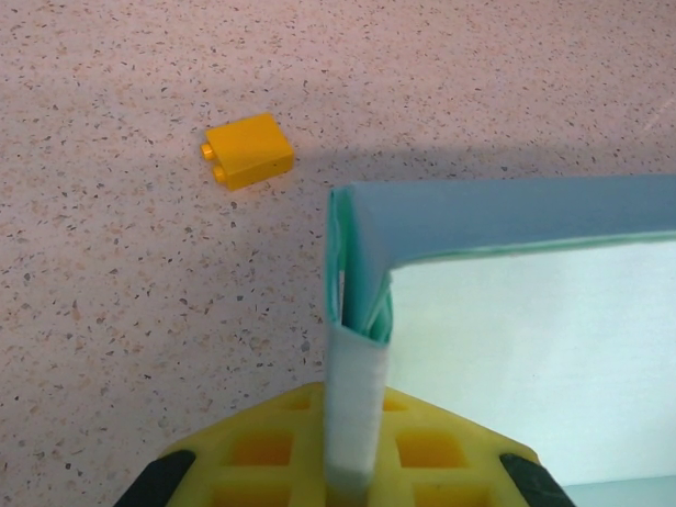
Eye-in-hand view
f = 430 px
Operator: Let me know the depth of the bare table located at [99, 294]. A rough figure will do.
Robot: Judging by eye, the bare table located at [99, 294] is 195 millimeters from the camera.
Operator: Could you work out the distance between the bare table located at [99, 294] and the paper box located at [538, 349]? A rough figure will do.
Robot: The bare table located at [99, 294] and the paper box located at [538, 349] are 182 millimeters apart.
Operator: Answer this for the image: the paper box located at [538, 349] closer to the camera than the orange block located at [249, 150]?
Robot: yes
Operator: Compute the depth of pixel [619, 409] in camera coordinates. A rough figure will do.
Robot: In this image, the depth of pixel [619, 409] is roughly 120 millimeters.
